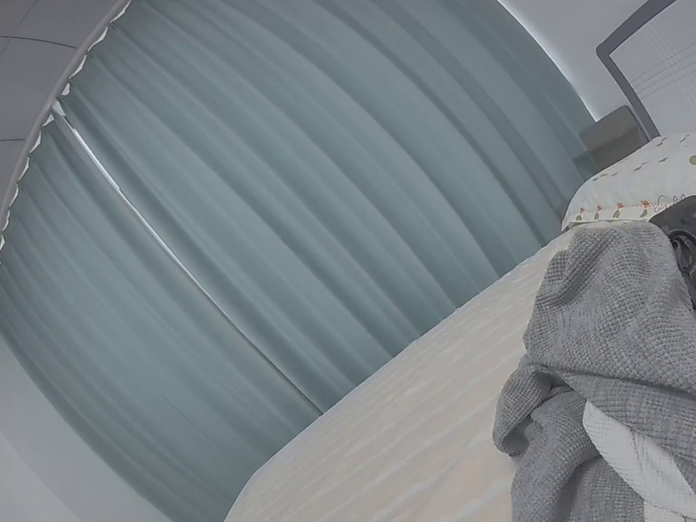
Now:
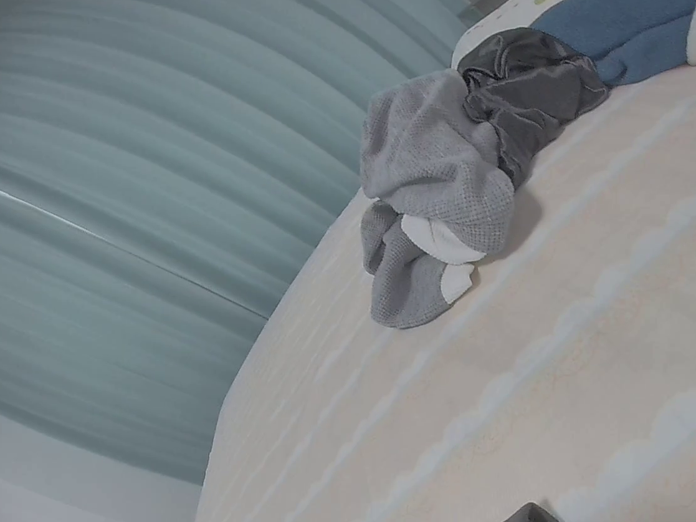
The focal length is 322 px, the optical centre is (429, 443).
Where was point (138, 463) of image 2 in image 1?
[147, 494]
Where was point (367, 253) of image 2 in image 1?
[505, 425]
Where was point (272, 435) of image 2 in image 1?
out of view
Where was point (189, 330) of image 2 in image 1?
[242, 392]
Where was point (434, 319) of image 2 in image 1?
out of view
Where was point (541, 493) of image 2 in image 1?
out of view
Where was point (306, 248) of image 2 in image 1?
[381, 353]
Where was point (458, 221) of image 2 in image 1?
out of view
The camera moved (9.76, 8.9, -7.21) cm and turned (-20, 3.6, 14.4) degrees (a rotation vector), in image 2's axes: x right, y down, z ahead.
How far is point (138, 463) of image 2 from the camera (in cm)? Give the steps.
In image 1: (147, 494)
Lens distortion: too large to triangulate
Depth: about 199.2 cm
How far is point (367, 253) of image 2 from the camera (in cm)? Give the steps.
In image 1: (505, 425)
Lens distortion: too large to triangulate
Depth: about 31.4 cm
